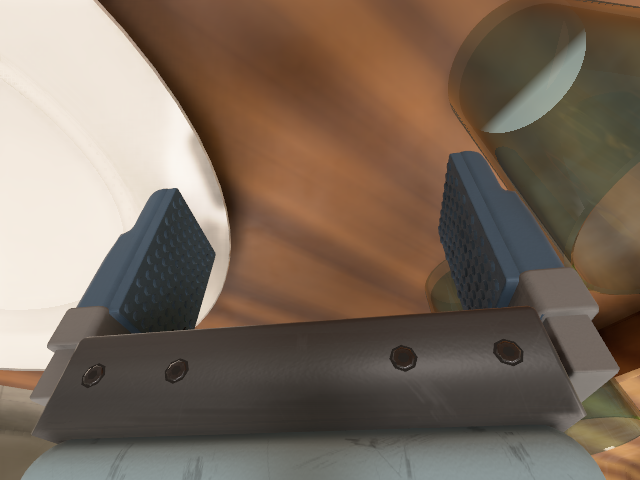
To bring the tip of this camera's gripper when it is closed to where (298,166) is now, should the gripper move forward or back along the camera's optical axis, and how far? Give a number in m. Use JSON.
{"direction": "forward", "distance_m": 0.030}

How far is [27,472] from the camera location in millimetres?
58

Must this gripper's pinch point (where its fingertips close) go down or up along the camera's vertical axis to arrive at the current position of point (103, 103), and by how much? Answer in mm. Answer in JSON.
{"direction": "up", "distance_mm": 37}

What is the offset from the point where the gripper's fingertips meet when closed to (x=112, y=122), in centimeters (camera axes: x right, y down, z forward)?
(-7.5, -3.2, -0.6)

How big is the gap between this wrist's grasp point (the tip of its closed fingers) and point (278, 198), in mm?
48

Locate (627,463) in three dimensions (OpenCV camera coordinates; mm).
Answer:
(554, 403, 611)

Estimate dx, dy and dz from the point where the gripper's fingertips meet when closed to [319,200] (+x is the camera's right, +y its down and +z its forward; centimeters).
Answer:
(0.1, -0.9, 4.5)

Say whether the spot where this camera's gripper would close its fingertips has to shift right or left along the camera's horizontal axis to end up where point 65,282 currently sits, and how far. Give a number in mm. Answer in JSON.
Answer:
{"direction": "left", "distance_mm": 148}

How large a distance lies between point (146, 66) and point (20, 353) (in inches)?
8.98

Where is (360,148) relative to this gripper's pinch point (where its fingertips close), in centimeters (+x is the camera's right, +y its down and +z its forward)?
(2.0, -3.1, 2.6)

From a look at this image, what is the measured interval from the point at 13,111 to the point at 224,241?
95mm

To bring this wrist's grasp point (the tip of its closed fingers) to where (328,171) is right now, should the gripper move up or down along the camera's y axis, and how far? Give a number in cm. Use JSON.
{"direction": "up", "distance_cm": 2.2}

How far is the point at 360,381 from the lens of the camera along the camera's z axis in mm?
59

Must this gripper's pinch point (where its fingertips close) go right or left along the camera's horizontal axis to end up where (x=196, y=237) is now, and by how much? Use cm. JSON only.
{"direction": "left", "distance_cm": 4.6}

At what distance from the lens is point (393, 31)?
0.12 meters

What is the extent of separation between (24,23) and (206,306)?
147mm

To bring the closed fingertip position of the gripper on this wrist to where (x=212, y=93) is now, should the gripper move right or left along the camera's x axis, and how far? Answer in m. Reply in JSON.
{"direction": "left", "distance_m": 0.041}

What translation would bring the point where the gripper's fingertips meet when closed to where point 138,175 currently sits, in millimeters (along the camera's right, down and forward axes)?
(-74, -16, 11)

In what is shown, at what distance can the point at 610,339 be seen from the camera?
26.7 cm

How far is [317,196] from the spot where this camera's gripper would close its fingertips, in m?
0.04
